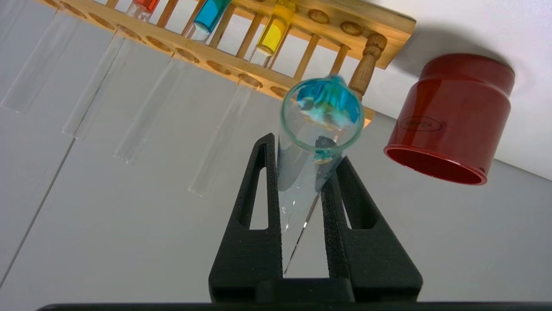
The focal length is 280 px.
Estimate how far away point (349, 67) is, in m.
0.324
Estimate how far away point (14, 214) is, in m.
0.449
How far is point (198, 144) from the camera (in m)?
0.444
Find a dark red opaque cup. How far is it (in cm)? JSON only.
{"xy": [453, 117], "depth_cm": 21.0}
